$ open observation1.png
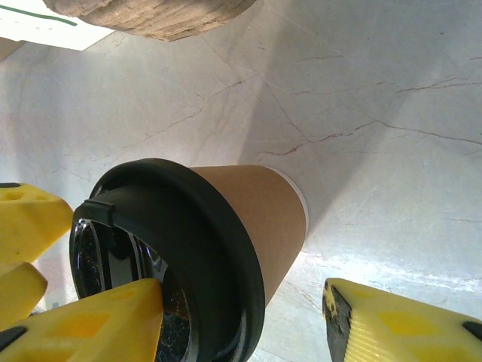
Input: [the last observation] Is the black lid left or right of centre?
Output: Left.
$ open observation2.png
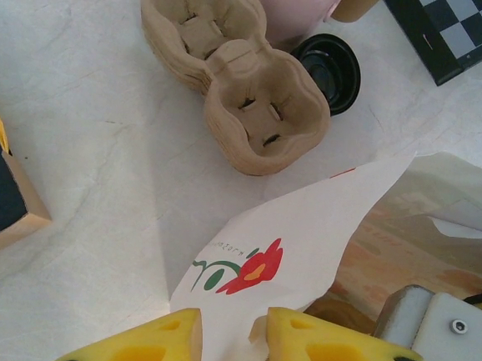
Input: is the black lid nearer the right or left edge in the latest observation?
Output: Right.
